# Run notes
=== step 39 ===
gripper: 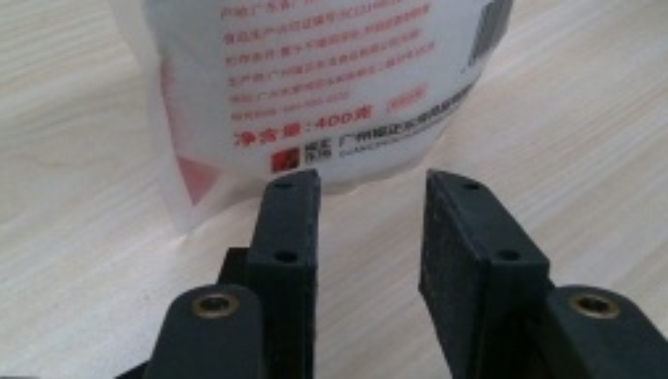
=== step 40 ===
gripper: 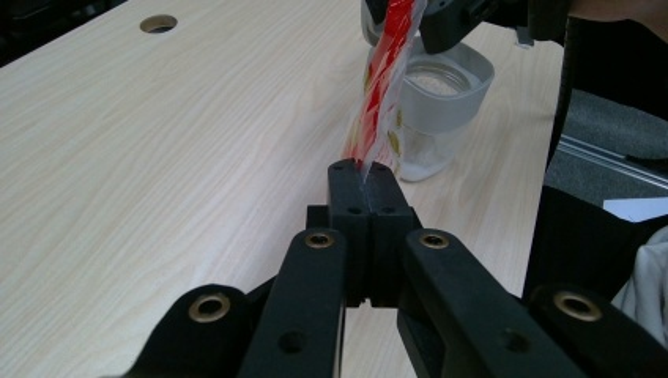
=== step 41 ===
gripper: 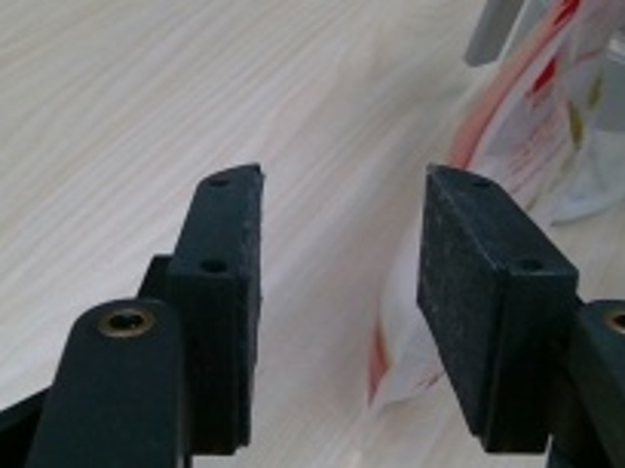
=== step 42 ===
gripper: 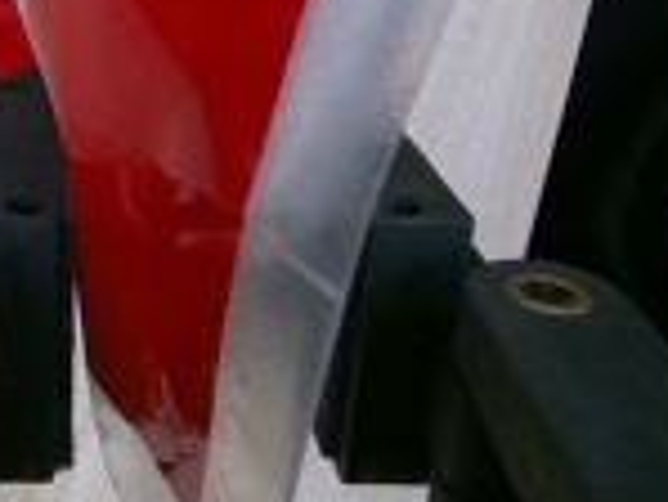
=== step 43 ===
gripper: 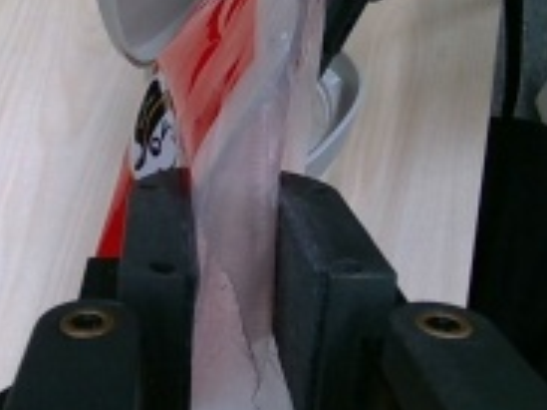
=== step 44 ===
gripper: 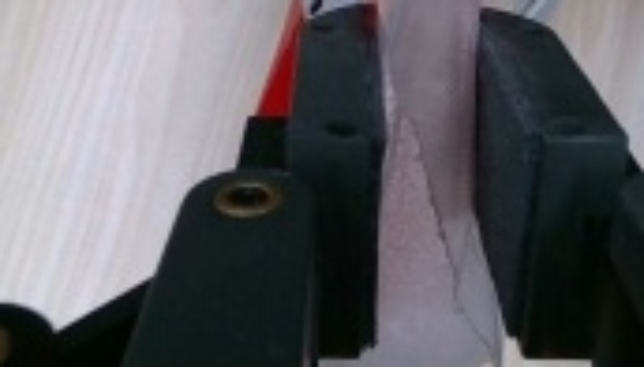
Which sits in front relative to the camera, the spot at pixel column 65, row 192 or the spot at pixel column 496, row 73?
The spot at pixel column 496, row 73 is closer.

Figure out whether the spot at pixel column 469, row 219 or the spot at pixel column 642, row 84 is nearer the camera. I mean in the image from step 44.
The spot at pixel column 469, row 219 is in front.

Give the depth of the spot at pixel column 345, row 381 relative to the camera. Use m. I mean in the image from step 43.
That's 0.087 m.

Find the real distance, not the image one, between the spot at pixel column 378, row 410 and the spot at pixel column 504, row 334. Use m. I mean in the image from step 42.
Looks like 0.017 m.

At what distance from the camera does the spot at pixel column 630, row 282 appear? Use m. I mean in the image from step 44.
The camera is 0.075 m from the spot at pixel column 630, row 282.

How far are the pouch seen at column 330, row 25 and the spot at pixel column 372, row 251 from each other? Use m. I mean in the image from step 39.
Roughly 0.071 m.

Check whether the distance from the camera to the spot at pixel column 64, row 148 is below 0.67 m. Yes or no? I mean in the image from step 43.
yes

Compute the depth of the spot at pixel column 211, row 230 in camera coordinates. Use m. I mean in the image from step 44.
About 0.075 m.

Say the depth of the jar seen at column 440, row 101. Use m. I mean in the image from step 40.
I'd estimate 0.242 m.

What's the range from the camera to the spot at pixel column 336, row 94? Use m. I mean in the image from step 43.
Depth: 0.308 m.

